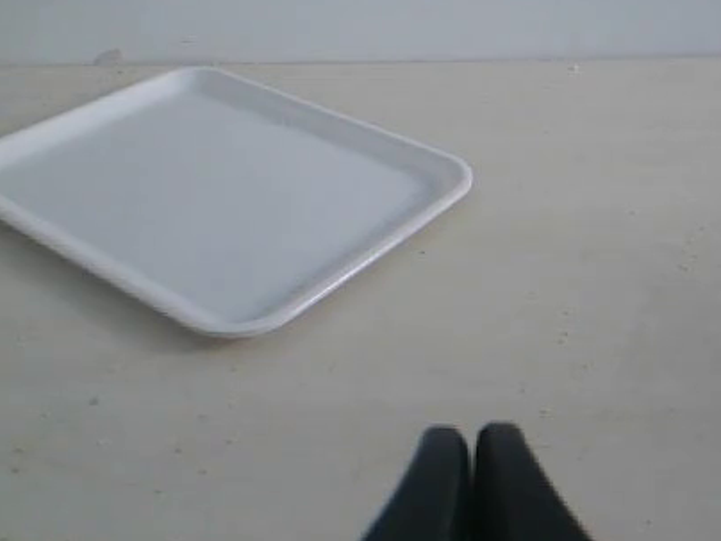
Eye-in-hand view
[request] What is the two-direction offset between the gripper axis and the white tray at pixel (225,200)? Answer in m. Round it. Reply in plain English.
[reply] In gripper coordinates, pointing the fingers straight at the white tray at pixel (225,200) calls for a shift of 0.14 m to the left and 0.07 m down.
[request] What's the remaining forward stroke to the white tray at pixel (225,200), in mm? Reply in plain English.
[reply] The forward distance from the fingertips along the gripper's pointing direction to the white tray at pixel (225,200) is 378 mm.
